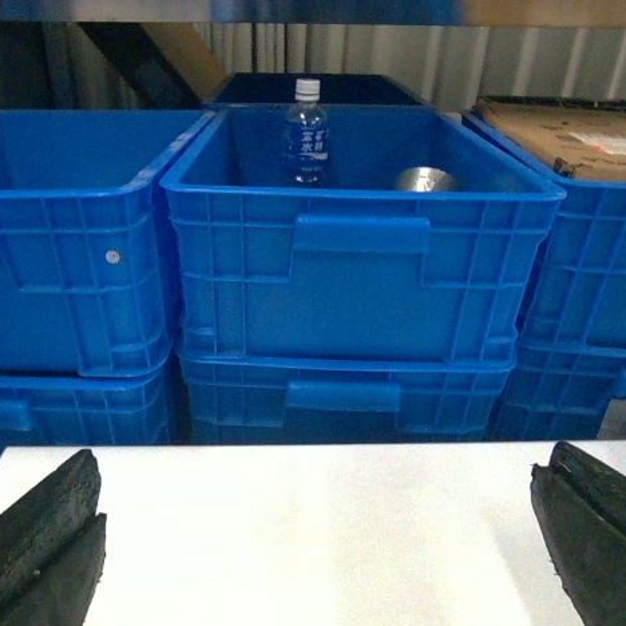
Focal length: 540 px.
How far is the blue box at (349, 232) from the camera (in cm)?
43.6
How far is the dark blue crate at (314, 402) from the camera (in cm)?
52.4
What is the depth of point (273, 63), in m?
1.767
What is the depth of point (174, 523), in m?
0.403
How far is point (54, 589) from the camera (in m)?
0.083
